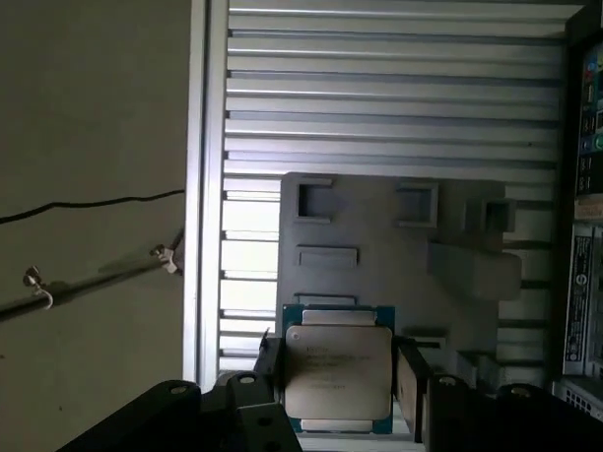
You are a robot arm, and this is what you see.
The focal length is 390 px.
The fixture tray at (385, 279): more than 0.2 metres from the lens or not? yes
Which is at less depth: the cpu at (338, 354) or point (40, 231)? the cpu at (338, 354)
distance from camera to point (302, 232)? Round it. Approximately 0.38 metres.
the camera and point (239, 96) more than 0.6 metres apart? no
distance camera point (4, 127)
Round it. Estimated at 1.21 metres.
Point (578, 264) — depth? Round it. Its depth is about 0.36 metres.
Looking at this photo, what's the depth of point (292, 83)? Round it. 0.38 metres or so.
If I'm looking through this camera, how far away is point (523, 45)? Round it. Point (523, 45) sits about 0.37 metres away.
